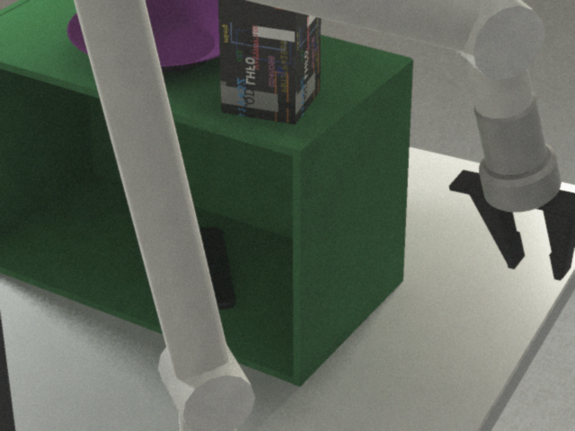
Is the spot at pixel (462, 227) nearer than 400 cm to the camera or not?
Yes.
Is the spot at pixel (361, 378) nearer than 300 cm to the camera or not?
Yes.
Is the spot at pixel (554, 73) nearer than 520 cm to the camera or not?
Yes.
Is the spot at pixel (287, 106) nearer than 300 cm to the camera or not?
Yes.
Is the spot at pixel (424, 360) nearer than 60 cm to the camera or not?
No.
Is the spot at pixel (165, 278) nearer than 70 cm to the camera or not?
No.
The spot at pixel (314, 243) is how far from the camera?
134 cm.
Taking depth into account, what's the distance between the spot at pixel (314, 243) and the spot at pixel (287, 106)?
13 cm.
